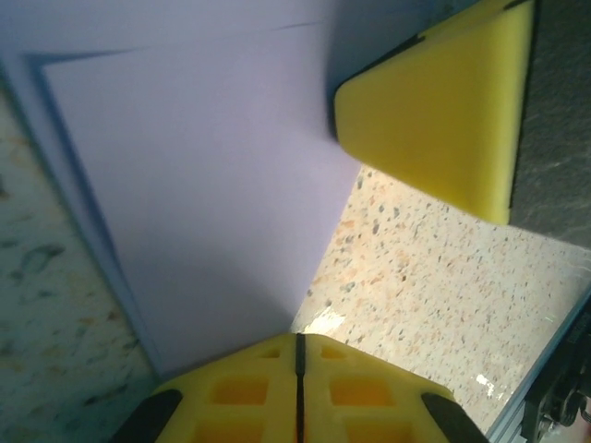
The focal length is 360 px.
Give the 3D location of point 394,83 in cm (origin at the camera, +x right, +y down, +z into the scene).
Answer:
(1.9, -2.6, 6.7)

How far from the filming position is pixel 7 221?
1.99 inches

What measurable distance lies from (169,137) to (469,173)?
5.2 cm

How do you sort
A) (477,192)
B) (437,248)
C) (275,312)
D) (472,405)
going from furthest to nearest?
(472,405) → (437,248) → (275,312) → (477,192)

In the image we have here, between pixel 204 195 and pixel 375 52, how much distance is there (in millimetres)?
55

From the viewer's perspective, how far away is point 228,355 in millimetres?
82

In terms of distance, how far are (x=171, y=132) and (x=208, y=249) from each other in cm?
2.4

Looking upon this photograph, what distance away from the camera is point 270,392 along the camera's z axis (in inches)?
2.51

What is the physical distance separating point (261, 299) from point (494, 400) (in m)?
0.22

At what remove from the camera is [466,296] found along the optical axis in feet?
0.52

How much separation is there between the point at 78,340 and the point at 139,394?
1.8cm

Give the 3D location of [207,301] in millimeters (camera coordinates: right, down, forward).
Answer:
(-18, 17, 75)

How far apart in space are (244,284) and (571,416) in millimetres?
345

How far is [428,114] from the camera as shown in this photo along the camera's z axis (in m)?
0.06

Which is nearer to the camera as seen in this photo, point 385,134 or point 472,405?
point 385,134

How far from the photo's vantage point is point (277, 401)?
6.1 cm

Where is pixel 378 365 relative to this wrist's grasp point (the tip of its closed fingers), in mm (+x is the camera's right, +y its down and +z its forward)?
(15, -5, -21)

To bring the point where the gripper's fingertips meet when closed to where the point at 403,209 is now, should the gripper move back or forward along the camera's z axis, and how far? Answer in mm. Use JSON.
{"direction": "forward", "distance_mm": 19}

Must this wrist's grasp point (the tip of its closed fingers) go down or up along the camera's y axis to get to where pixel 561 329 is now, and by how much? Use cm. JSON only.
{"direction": "down", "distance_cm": 6.0}

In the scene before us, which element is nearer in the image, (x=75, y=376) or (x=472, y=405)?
(x=75, y=376)

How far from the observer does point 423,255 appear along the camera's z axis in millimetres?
127

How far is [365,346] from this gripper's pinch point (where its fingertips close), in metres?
0.03

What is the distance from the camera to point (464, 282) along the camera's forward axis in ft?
0.51

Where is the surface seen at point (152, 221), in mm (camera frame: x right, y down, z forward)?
(-25, 0, 63)

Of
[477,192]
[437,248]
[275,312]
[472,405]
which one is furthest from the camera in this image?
[472,405]

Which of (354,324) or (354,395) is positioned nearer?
(354,395)

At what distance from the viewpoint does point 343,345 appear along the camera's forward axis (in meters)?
0.08
